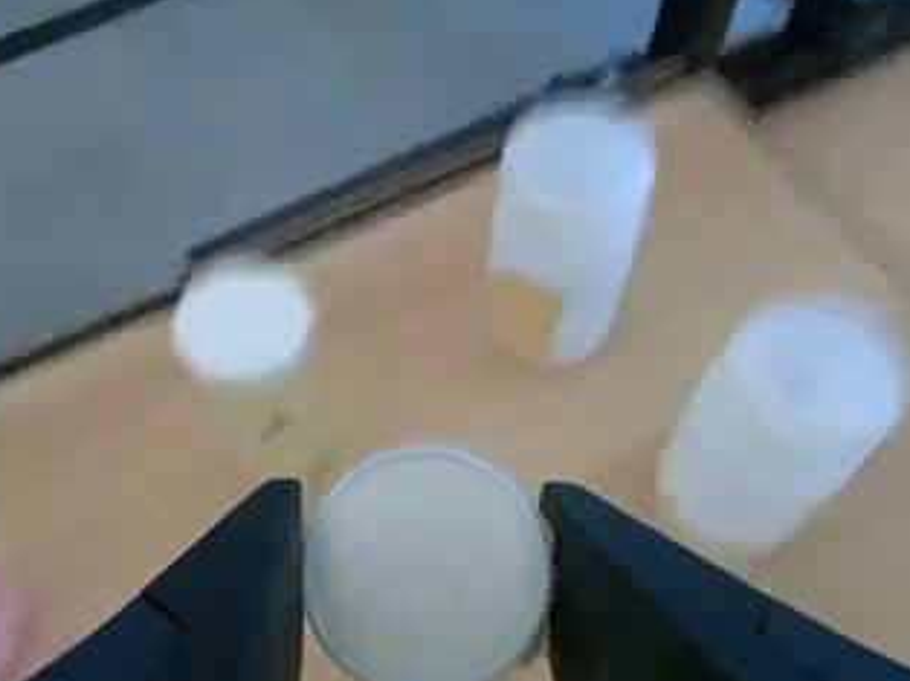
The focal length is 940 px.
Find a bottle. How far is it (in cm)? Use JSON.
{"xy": [578, 166], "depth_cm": 19.4}
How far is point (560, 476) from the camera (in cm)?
22.5
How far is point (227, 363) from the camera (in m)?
0.18
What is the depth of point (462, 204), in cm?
26.5
